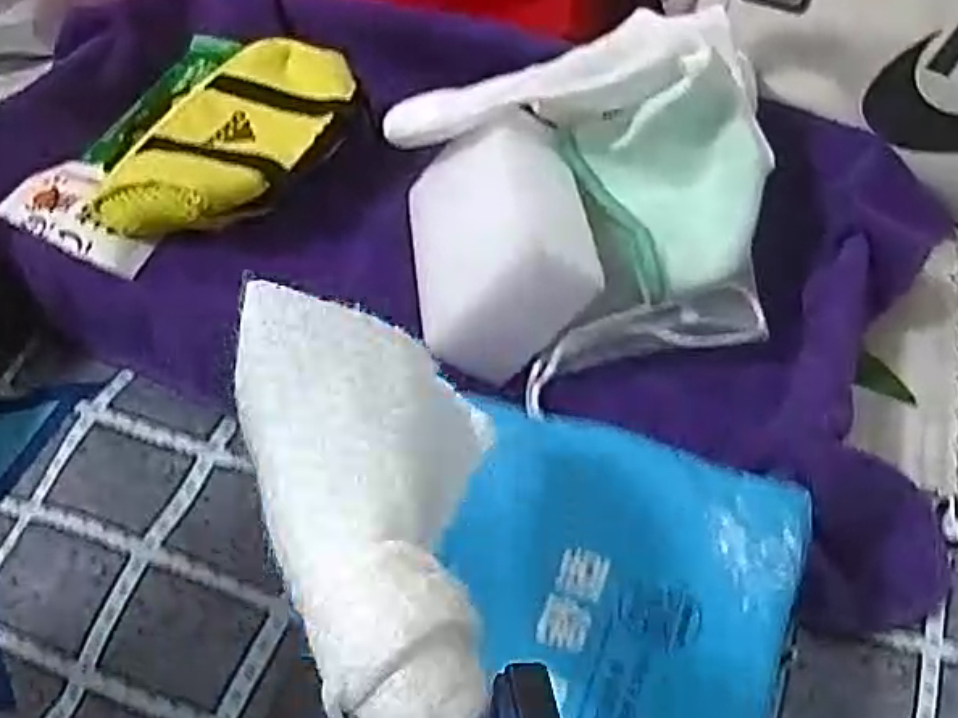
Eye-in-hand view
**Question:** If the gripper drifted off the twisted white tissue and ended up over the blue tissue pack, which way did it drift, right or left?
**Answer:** Right

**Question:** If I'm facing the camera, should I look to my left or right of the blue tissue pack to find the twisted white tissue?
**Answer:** Right

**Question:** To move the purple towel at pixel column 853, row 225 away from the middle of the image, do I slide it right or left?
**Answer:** Right

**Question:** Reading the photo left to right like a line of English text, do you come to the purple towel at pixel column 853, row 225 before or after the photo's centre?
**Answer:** After

